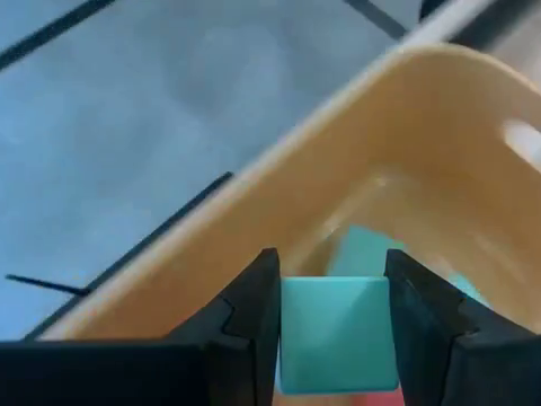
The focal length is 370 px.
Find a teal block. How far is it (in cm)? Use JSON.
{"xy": [336, 333], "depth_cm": 9.1}
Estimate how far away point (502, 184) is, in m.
0.164
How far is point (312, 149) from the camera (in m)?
0.133
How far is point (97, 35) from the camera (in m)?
0.976
